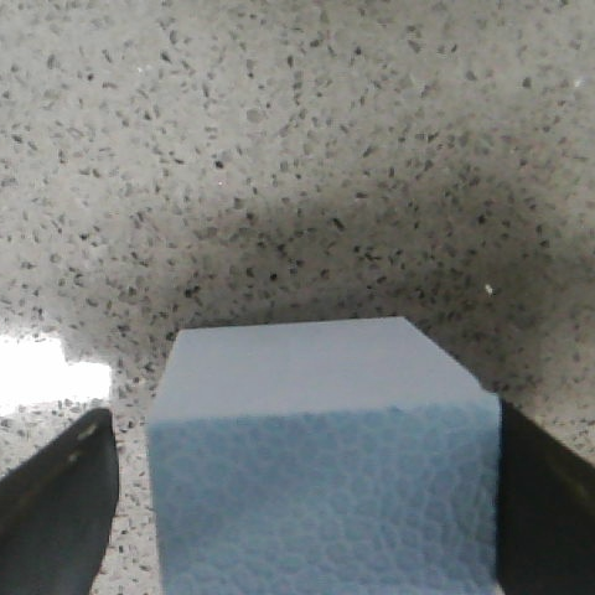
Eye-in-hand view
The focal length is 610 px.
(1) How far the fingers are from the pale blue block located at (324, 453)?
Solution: Roughly 0.6 inches
